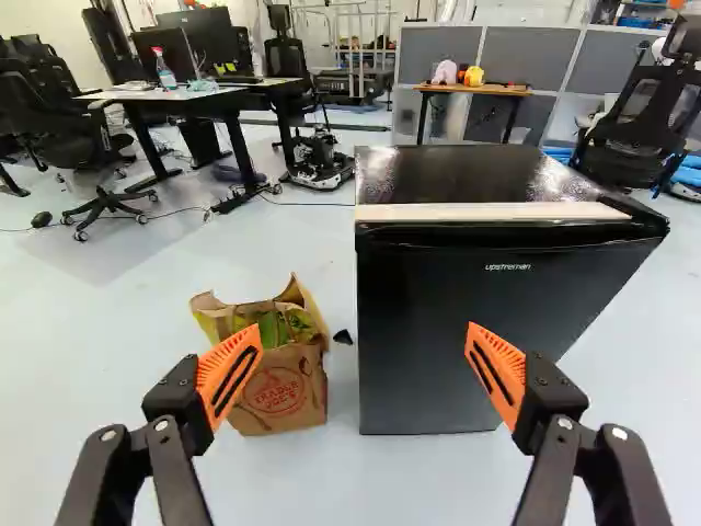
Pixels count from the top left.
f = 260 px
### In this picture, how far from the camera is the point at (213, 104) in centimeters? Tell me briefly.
Around 146.2 cm.

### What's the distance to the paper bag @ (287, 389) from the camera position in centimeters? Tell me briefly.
Roughly 80.3 cm from the viewpoint.

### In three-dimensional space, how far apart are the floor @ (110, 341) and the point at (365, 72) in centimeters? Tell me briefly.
543.9 cm

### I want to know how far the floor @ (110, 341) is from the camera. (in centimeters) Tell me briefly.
About 114.7 cm.

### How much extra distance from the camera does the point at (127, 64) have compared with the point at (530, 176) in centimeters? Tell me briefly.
The gap is 251.7 cm.

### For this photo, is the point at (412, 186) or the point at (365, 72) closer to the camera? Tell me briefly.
The point at (412, 186).

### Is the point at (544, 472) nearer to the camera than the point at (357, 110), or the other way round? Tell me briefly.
The point at (544, 472), it seems.

